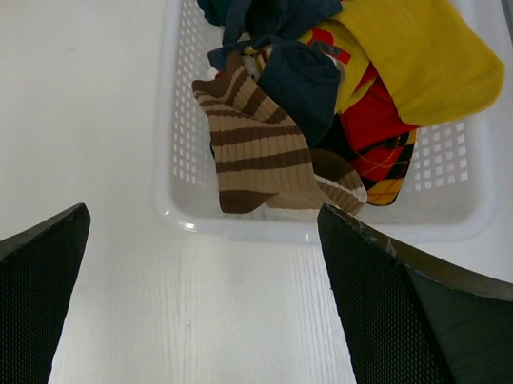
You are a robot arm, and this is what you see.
Please say distance from gripper finger tip until the white bin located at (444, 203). Use centimetres. Just the number.
25.5
